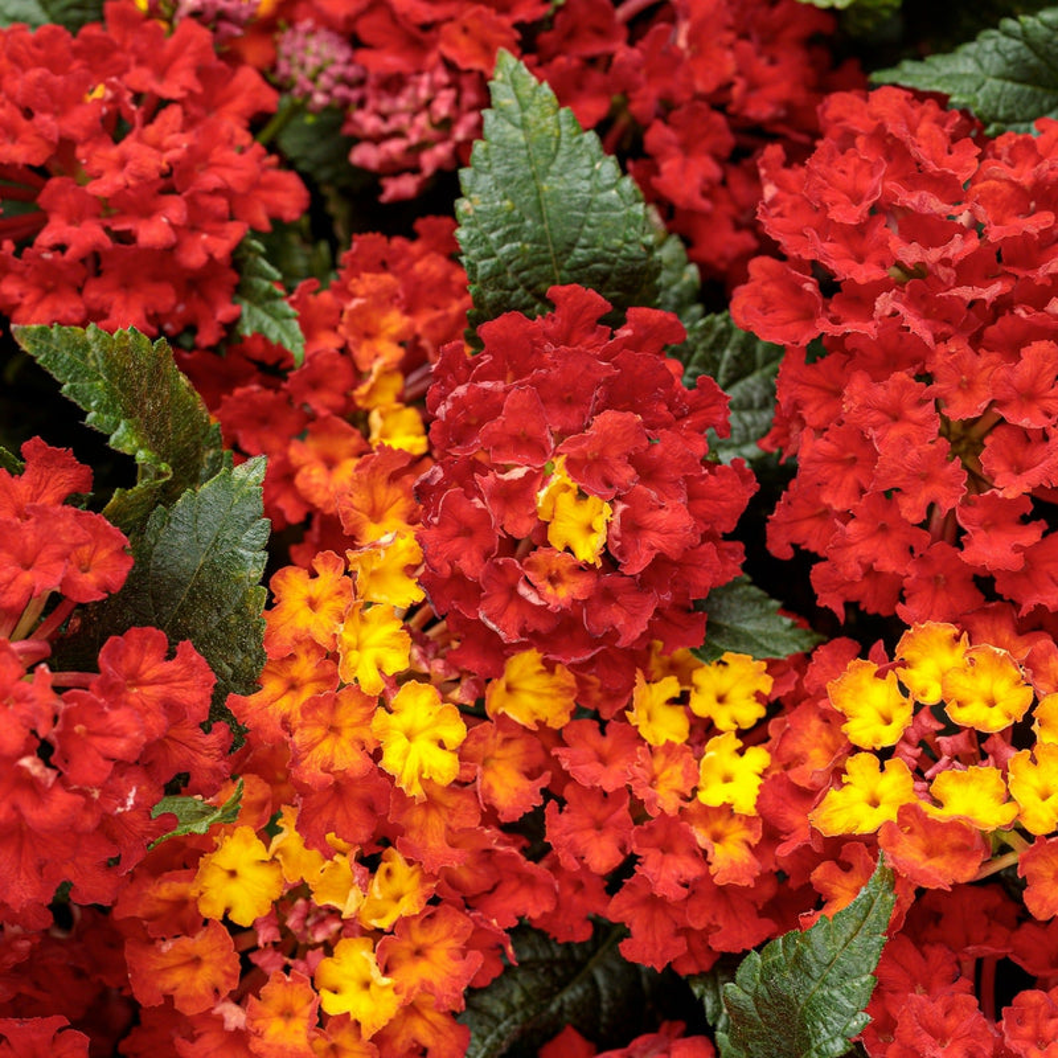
Wider than 0.053 m? I mean the red flower cluster at column 575, row 493. Write 1 for yes and 0 for no.
0

Tell me the width of the serrated leaf at column 546, row 208 in the real world. Report lengths in meters. A rough figure will do.
approximately 0.02 m

Tell me the distance between the camera and the red flower cluster at column 575, row 493. Report lengths in meters. A rough figure will do.
approximately 0.19 m

Could a parallel gripper set to 0.02 m close around the small yellow floret at column 419, row 738? Write 1 for yes and 0 for no.
1

